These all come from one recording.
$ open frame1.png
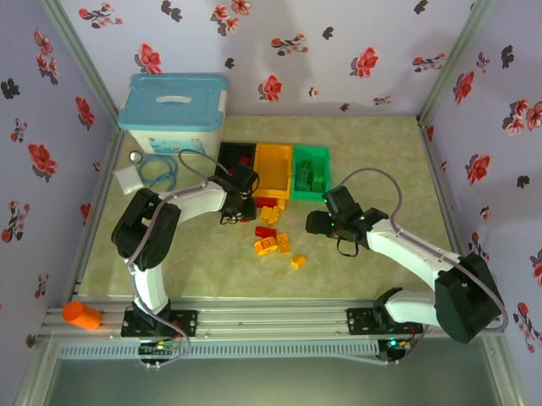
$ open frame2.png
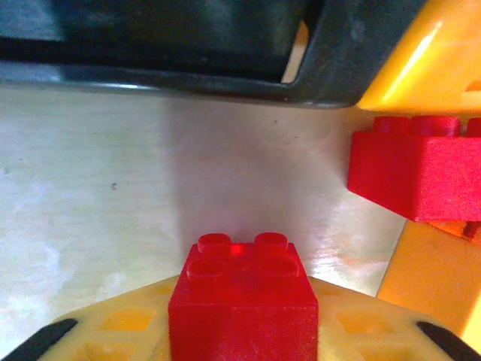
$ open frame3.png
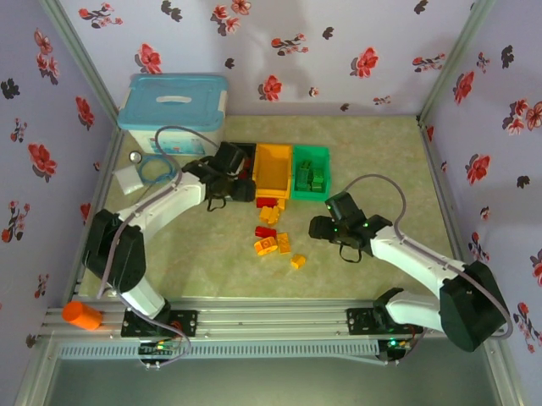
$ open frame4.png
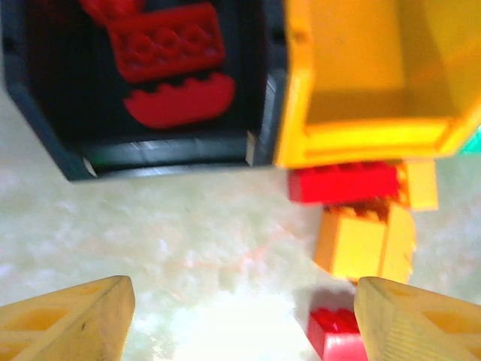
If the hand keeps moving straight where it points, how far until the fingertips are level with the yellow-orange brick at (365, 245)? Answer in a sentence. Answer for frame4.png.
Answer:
The yellow-orange brick at (365, 245) is 2.9 in ahead.
